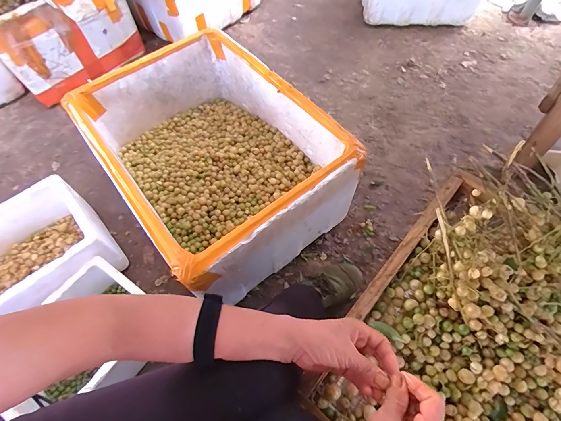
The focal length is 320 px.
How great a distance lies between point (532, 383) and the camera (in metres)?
0.401

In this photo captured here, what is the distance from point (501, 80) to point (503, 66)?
77 mm

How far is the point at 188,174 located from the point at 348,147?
14.72 inches

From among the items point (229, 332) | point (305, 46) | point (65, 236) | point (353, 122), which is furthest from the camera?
point (305, 46)

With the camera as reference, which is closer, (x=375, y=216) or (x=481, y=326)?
(x=481, y=326)

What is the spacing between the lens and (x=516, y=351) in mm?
409

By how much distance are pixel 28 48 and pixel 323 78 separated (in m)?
0.921

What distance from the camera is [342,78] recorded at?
116.9 cm

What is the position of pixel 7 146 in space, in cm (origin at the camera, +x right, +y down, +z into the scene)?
(-87.2, -20.4, 101.2)

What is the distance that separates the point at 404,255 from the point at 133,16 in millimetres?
1095

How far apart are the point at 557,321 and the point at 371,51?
1.089 metres

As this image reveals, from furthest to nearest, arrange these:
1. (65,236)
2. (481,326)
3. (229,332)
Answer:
1. (65,236)
2. (481,326)
3. (229,332)

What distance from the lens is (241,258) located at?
596 mm

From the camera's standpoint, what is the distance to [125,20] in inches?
39.73

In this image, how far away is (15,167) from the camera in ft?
3.082

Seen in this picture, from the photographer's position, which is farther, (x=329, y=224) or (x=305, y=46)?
(x=305, y=46)

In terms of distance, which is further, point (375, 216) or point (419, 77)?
point (419, 77)

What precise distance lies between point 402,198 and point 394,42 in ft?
2.307

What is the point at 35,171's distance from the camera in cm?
94.7

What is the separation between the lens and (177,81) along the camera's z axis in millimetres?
858

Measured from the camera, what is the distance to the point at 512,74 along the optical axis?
43.98 inches

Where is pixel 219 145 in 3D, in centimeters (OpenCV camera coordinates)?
(-16.0, -17.1, 83.1)

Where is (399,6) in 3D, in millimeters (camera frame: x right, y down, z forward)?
(442, -759, 1180)
